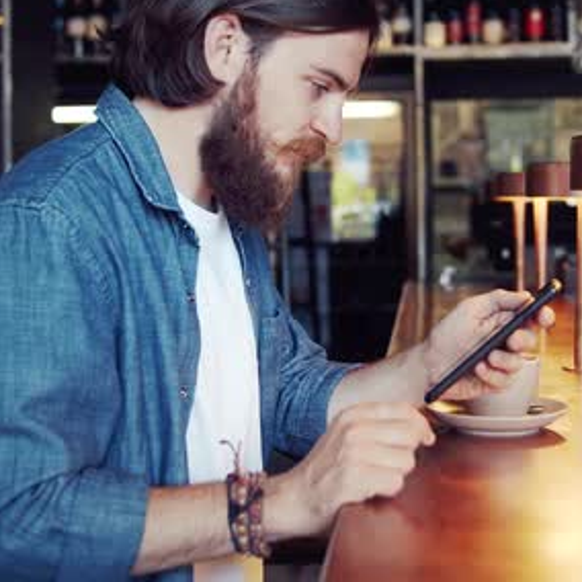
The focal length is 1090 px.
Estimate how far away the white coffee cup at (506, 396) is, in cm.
129.0
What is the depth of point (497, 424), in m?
1.280
